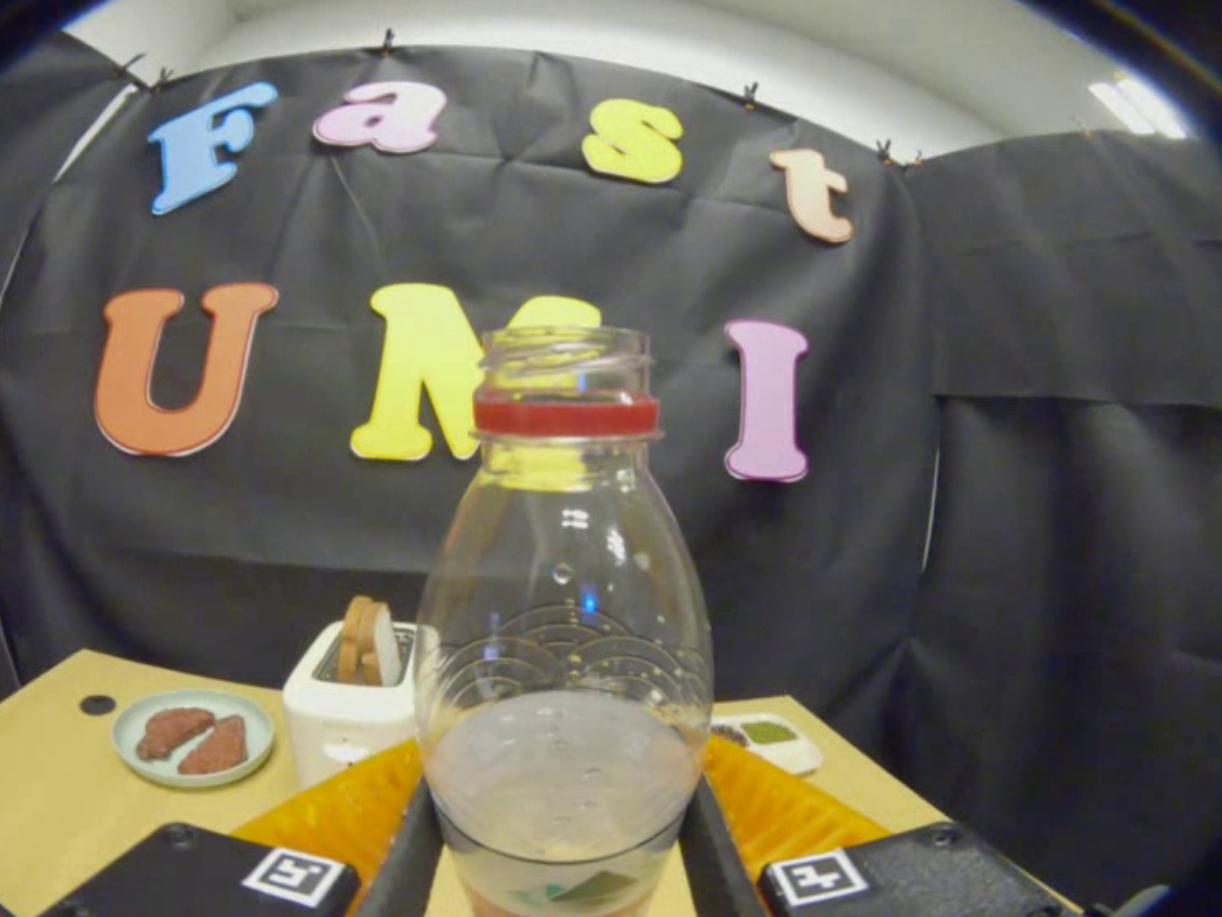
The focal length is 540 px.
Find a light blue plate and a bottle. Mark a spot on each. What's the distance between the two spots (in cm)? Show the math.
Light blue plate: at (212, 699), depth ≈ 54.9 cm
Bottle: at (565, 683), depth ≈ 8.5 cm
Difference in the image plane ≈ 49.6 cm
Depth difference = 54.9 - 8.5 = 46.4 cm
Total distance = √(difference in the image plane² + depth difference²) = √(49.6² + 46.4²) = 67.9 cm
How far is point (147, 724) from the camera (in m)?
0.457
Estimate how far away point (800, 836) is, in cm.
7.8
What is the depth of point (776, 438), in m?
0.820
